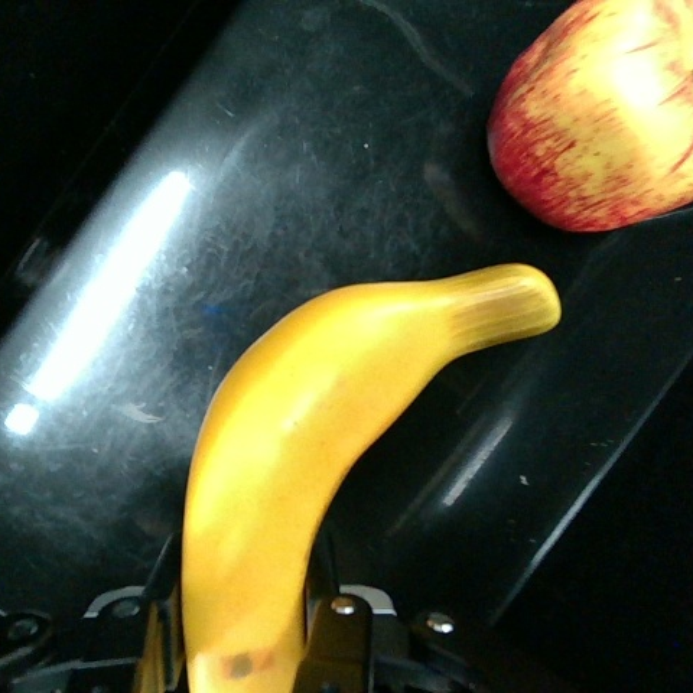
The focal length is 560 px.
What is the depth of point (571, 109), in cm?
14.7
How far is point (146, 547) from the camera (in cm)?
19.8
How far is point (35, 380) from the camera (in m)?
0.187
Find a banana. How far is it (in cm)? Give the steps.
Location: (328, 378)
Edges: (185, 635), (442, 279)
Size in the image = sqrt((442 - 185)^2 + (635 - 279)^2) = 439 px
Actual size: about 10.5 cm
Depth = focal length * actual size / size in the image = 560 * 10.5 / 439 = 13.4 cm
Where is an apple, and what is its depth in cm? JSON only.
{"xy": [617, 121], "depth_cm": 14.0}
